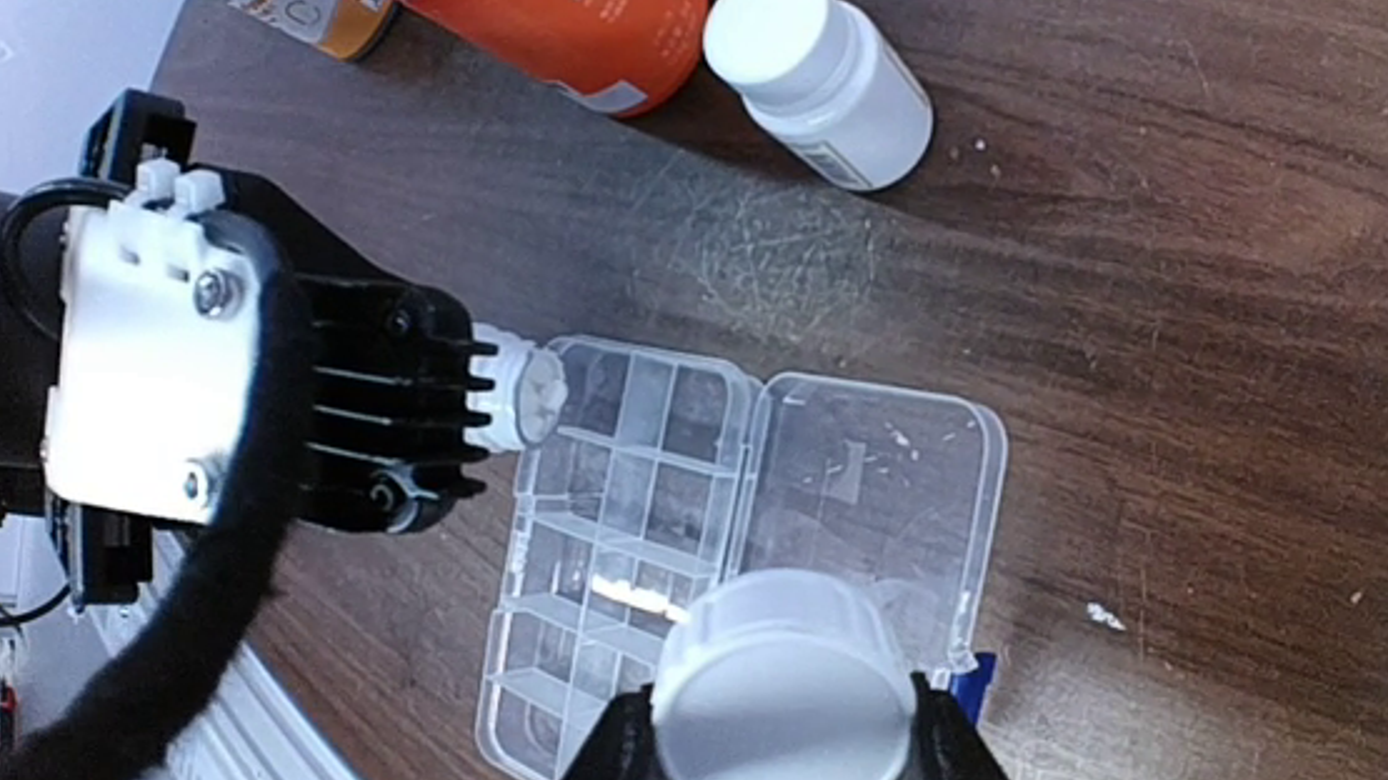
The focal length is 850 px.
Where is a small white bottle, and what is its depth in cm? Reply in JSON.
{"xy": [811, 63], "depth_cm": 16.1}
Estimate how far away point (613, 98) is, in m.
0.243
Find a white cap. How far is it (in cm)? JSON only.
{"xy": [784, 693], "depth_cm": 8.0}
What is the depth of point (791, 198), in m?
0.223
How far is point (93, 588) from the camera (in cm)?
11.9
